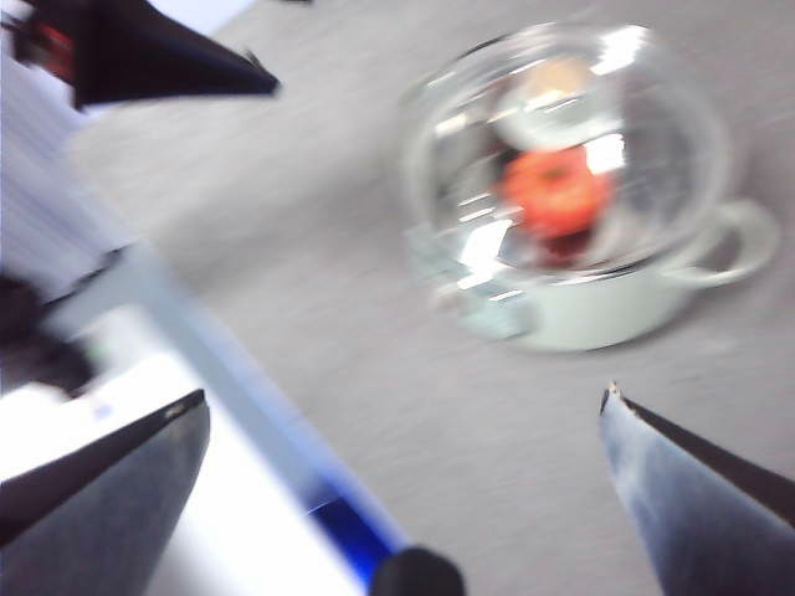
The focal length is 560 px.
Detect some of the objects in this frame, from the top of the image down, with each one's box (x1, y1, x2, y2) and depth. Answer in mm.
clear glass lid: [401, 25, 729, 279]; 452 mm
red tomato: [501, 147, 612, 238]; 438 mm

